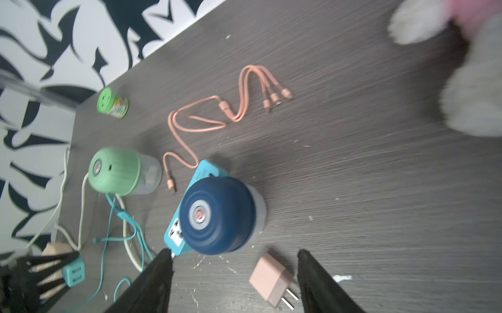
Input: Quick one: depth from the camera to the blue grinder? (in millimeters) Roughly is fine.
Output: 182 mm from the camera.
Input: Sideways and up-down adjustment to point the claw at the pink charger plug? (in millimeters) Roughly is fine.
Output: Slide 38 mm right and 150 mm down.
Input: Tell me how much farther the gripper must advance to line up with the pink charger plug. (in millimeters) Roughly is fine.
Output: 75 mm or so.
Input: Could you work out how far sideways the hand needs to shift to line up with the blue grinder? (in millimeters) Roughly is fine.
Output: Approximately 27 mm left.
